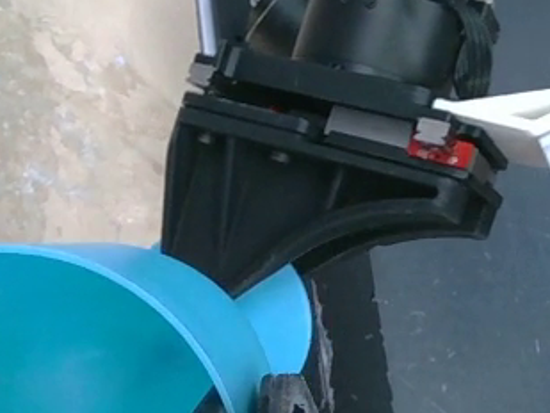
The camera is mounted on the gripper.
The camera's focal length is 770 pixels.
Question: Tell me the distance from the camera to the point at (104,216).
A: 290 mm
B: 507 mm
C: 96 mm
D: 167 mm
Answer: B

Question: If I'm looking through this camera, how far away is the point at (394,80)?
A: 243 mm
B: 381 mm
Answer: A

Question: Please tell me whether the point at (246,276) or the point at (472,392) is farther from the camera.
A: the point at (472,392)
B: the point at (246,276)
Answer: A

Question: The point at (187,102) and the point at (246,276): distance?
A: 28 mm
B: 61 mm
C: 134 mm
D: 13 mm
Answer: B

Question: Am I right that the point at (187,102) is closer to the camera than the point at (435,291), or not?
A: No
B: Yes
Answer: B

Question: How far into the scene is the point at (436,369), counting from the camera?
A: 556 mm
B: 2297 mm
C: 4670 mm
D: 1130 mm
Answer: A

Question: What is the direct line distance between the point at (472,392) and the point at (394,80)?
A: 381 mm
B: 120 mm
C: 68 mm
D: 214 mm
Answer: A

